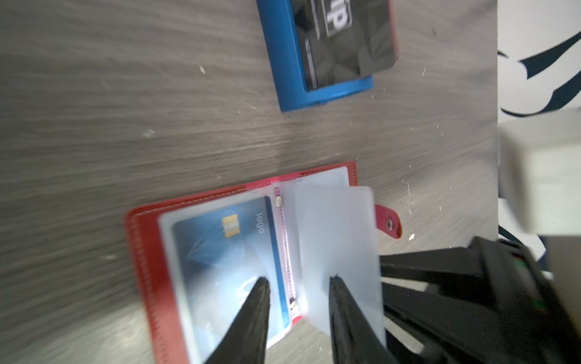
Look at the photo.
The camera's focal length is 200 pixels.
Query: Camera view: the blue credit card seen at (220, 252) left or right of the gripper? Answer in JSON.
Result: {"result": "left"}
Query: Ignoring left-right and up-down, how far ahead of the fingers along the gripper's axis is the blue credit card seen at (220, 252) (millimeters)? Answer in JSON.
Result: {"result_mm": 27}
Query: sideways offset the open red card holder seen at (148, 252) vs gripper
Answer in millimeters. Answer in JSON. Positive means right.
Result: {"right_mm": -73}
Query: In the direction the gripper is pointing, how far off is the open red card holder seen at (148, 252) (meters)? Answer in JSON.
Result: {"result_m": 0.014}
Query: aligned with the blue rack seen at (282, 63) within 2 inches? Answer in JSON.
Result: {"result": false}
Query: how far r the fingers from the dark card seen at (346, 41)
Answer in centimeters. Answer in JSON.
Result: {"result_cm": 12.8}
